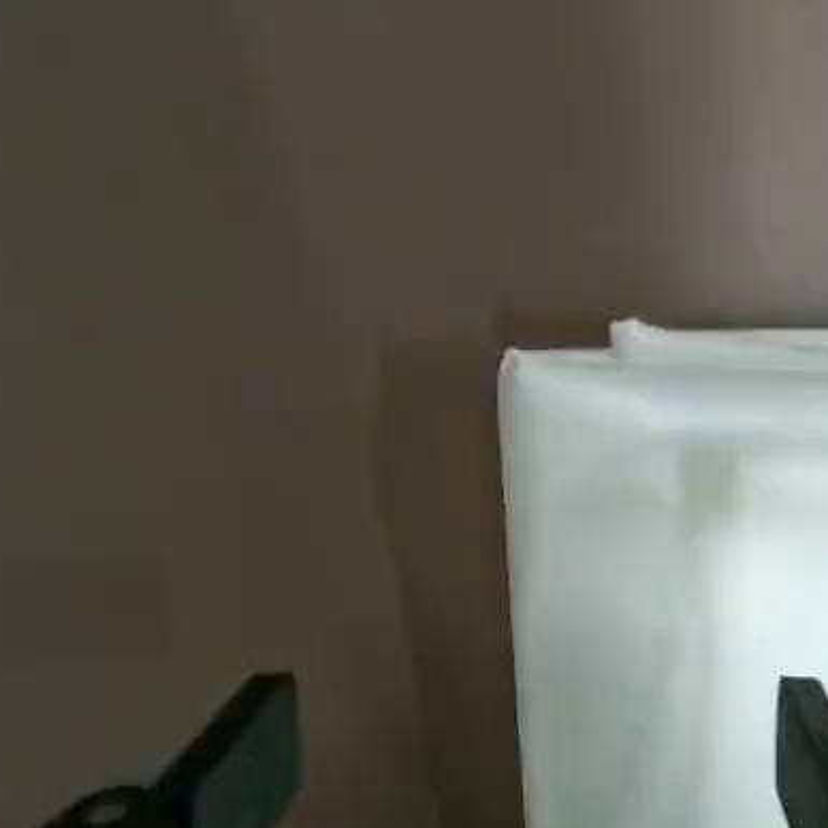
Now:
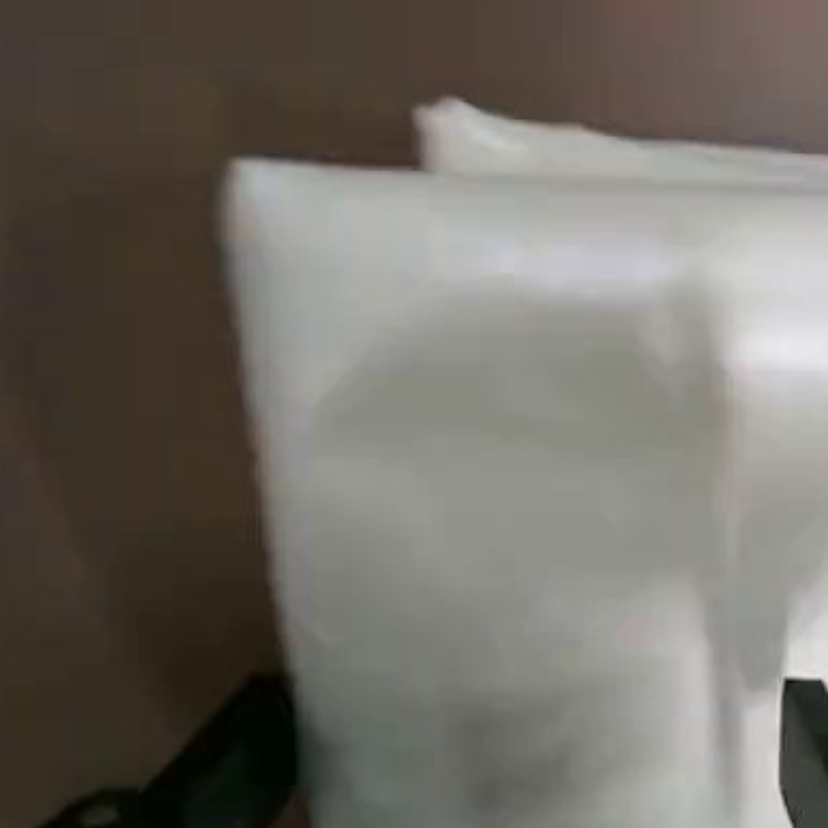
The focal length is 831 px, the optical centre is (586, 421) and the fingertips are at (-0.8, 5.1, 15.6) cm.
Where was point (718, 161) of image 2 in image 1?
[804, 349]
